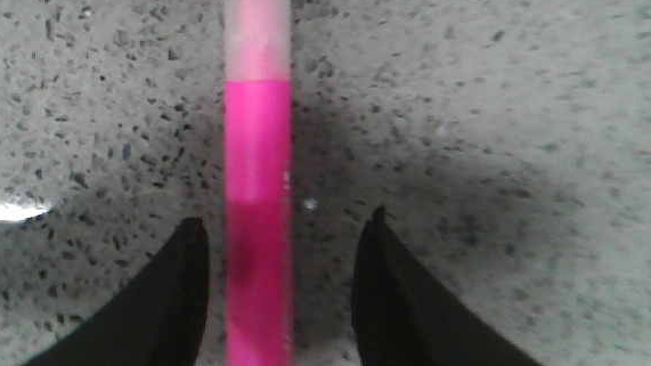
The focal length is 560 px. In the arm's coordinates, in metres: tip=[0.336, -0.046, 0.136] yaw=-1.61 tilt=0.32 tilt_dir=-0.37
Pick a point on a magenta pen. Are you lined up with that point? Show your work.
Magenta pen: at (258, 193)
Going straight down, the gripper lands at: (284, 257)
Error right in the image ≈ -0.007 m
Error up in the image ≈ 0.014 m
Image right, in the arm's axes = (cos(yaw), sin(yaw)) = (cos(-1.61), sin(-1.61)) = (-0.039, -0.999)
Image up, in the arm's axes = (-sin(yaw), cos(yaw)) = (0.999, -0.039)
Move = error right × image right + error up × image up = -0.007 × (-0.039, -0.999) + 0.014 × (0.999, -0.039) = (0.014, 0.006) m
Target = tip + move = (0.336, -0.046) + (0.014, 0.006) = (0.350, -0.040) m
Length of the move = √(0.014² + 0.006²) = 0.015 m
Lined up (within 0.02 m)? 0.015 < 0.02, so yes
